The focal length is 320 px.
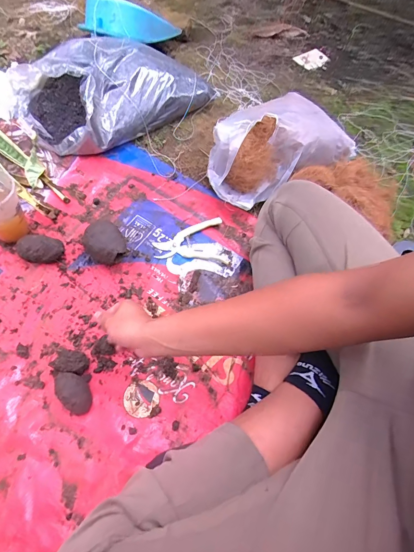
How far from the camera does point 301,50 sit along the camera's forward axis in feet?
3.964

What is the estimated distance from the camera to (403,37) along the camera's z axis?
134.6cm

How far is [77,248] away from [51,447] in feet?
1.179

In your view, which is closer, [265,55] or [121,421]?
[121,421]

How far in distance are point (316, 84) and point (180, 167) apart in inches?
25.70

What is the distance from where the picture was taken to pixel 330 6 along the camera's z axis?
4.351 feet

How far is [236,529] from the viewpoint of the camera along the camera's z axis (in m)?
0.322

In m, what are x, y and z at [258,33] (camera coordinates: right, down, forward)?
(0.193, -0.907, 1.215)

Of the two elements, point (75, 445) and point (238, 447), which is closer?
point (238, 447)

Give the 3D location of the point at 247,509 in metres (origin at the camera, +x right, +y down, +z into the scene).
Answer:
(0.041, 0.241, 0.338)

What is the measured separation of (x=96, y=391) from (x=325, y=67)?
4.233 feet

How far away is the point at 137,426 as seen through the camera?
53.3 centimetres

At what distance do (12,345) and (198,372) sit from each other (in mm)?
332

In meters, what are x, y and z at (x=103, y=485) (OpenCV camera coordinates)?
(-0.157, 0.318, 0.491)

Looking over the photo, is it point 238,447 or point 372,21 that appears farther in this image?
point 372,21

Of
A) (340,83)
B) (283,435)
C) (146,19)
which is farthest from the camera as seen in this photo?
(340,83)

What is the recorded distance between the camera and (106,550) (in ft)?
1.024

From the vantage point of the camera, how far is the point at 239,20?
126.6 centimetres

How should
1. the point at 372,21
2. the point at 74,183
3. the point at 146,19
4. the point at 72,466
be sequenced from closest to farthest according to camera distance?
the point at 72,466
the point at 74,183
the point at 146,19
the point at 372,21

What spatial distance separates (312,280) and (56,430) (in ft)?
1.501

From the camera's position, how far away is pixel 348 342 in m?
0.365

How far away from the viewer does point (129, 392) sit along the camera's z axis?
0.555 meters

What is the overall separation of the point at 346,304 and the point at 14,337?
54.6 centimetres
